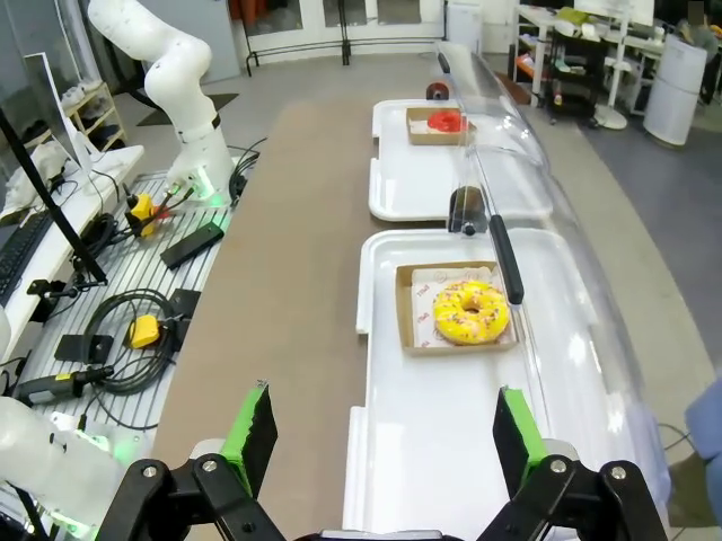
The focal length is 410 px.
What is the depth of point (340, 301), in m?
0.55
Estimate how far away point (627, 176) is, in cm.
214.8
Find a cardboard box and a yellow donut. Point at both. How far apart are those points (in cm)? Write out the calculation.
Cardboard box: pixel (404, 273), depth ≈ 53.7 cm
Yellow donut: pixel (469, 309), depth ≈ 49.9 cm
Gap across the image ≈ 9.1 cm
Depth gap = 53.7 − 49.9 = 3.8 cm
Distance = √(gap across the image² + depth gap²) = √(9.1² + 3.8²) = 9.9 cm
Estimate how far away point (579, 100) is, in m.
2.64
